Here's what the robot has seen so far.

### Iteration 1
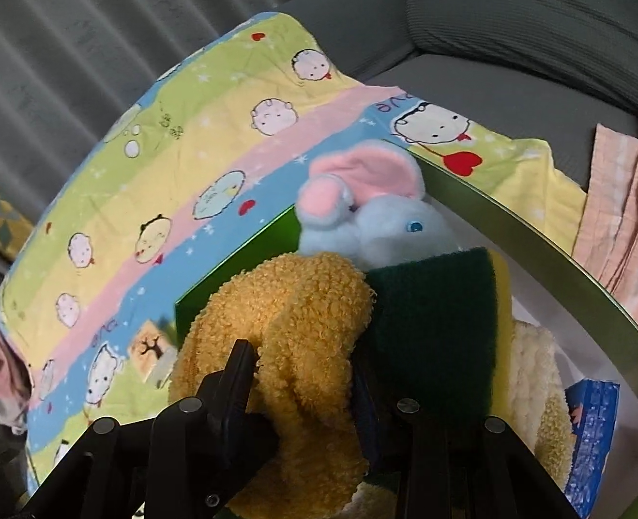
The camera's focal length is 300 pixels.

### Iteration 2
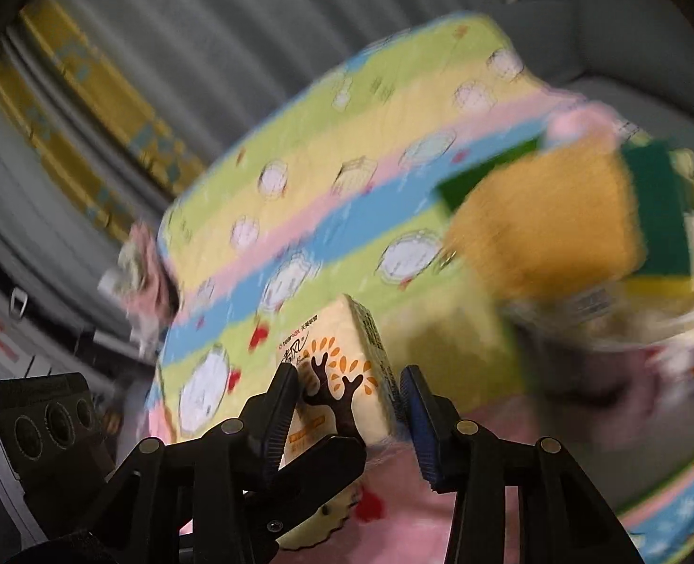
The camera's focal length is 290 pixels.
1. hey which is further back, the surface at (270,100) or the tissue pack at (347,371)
surface at (270,100)
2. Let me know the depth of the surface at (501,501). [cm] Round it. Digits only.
4
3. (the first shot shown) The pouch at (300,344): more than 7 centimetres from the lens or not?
yes
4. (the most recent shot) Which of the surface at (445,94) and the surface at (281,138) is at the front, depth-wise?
surface at (445,94)
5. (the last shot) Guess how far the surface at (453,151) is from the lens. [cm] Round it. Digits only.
40
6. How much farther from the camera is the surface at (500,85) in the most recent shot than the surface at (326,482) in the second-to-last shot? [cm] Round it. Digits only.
35
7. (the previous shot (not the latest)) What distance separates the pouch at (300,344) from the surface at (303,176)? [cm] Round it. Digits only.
29
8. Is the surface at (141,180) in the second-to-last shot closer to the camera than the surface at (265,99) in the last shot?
yes
